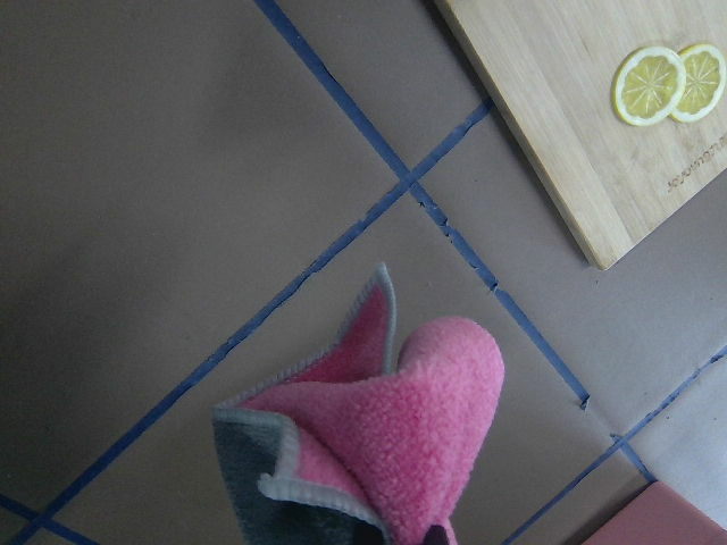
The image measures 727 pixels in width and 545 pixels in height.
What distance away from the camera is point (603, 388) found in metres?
0.539

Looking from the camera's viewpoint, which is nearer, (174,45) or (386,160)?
(174,45)

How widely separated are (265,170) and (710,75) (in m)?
0.359

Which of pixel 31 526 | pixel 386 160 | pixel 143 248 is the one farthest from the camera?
pixel 31 526

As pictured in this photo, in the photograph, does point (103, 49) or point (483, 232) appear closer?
point (103, 49)

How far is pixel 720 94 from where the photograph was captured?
1.403 ft

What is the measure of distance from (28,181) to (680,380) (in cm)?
62.4

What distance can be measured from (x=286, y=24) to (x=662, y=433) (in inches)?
22.42

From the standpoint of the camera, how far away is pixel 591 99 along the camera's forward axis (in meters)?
0.401

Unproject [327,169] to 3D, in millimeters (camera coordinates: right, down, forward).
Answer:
(-26, -76, 381)

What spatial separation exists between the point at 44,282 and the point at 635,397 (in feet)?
1.821

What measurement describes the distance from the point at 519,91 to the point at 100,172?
294mm

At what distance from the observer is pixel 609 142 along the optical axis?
1.375 ft

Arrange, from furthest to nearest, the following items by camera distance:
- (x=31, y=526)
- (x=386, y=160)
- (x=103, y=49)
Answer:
(x=31, y=526) → (x=386, y=160) → (x=103, y=49)

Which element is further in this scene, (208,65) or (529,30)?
(529,30)

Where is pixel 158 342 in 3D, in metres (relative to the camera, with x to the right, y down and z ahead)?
(-0.153, 0.050, 0.393)

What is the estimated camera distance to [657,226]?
48.1cm

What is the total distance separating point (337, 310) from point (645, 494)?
454mm

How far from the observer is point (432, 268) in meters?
0.434

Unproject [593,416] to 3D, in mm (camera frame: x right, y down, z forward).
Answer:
(239, 146, 549)

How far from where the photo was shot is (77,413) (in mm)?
396

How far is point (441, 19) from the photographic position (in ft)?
1.197

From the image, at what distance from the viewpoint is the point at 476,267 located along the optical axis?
1.462ft
